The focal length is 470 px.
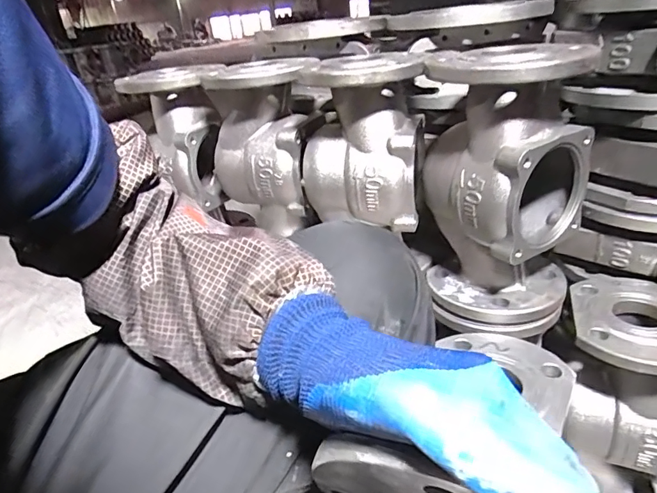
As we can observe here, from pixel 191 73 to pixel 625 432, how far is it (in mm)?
671

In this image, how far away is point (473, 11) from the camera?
0.579 m

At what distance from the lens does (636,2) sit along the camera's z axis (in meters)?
0.443

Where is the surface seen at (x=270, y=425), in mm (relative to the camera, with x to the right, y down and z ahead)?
(-36, 110, 290)

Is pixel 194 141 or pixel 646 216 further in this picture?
pixel 194 141

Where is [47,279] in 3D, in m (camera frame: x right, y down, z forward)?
(-0.754, 0.088, 1.243)

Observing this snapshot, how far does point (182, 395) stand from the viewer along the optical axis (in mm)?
292

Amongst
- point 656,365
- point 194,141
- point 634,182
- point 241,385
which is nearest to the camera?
point 241,385

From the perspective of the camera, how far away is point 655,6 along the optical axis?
0.439m

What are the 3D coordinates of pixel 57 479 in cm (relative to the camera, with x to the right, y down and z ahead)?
(-15.9, 13.7, 27.2)

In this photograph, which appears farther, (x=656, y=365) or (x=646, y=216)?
(x=646, y=216)

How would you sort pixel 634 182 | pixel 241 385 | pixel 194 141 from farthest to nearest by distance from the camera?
pixel 194 141 > pixel 634 182 > pixel 241 385

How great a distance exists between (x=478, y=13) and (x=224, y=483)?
0.559 meters

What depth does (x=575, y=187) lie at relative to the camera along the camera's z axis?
0.500 meters

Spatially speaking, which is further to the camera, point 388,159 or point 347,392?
point 388,159

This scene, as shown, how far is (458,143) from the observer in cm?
58.0

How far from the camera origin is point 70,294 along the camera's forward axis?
1213 millimetres

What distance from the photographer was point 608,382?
21.32 inches

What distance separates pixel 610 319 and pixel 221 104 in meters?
0.664

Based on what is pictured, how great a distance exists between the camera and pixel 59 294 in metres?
1.208

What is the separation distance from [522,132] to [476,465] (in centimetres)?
36.4

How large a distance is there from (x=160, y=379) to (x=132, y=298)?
0.057 m

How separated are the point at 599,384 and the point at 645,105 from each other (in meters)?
0.305
